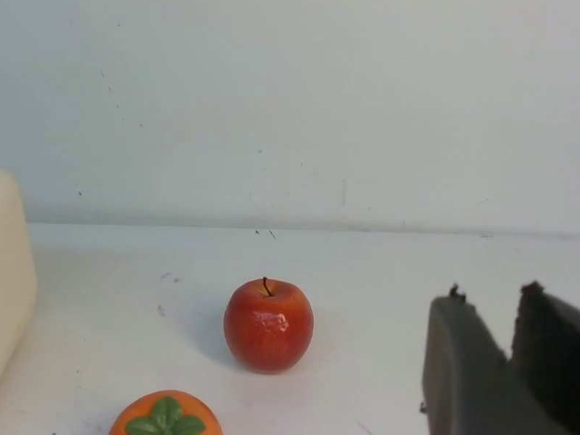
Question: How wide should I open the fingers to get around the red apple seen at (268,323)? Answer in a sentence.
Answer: My estimate is 7.7 centimeters.

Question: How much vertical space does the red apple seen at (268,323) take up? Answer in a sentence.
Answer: It's 8.0 centimeters tall.

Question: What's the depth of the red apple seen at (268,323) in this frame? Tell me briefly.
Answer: Roughly 55.2 centimeters.

